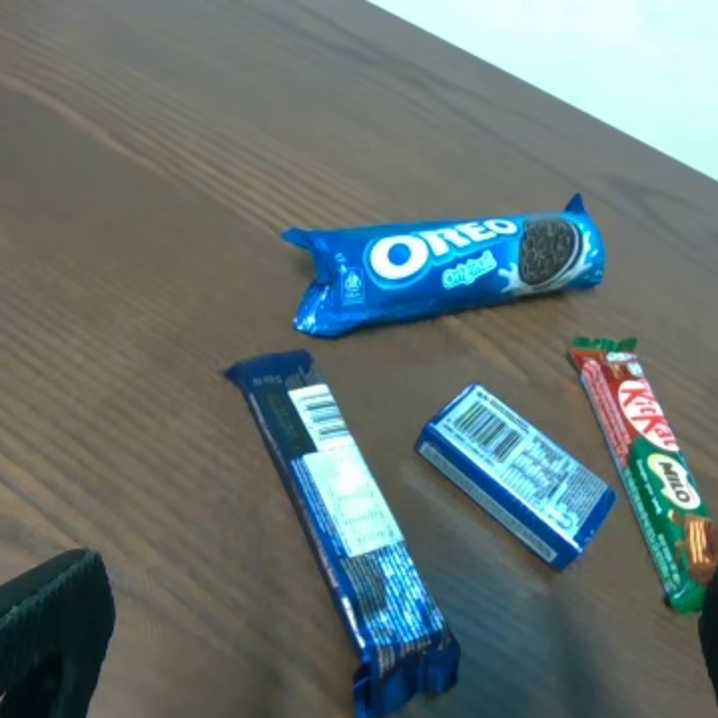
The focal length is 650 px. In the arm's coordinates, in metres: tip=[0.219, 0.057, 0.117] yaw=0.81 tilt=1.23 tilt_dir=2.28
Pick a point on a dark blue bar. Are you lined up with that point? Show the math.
Dark blue bar: at (342, 521)
Going straight down, the gripper lands: below the picture
Gap right in the picture: about 0.012 m
Gap up in the picture: about 0.072 m
Picture right, in the arm's axes = (cos(yaw), sin(yaw)) = (cos(0.81), sin(0.81)) = (0.689, 0.724)
Picture up, in the arm's axes = (-sin(yaw), cos(yaw)) = (-0.724, 0.689)
Move = gap right * picture right + gap up * picture up = 0.012 * (0.689, 0.724) + 0.072 * (-0.724, 0.689) = (-0.044, 0.058) m
New position = tip + move = (0.219, 0.057) + (-0.044, 0.058) = (0.175, 0.115) m
Distance to move = sqrt((-0.044)^2 + 0.058^2) = 0.073 m
Lined up (within 0.02 m)? 0.073 >= 0.02, so no
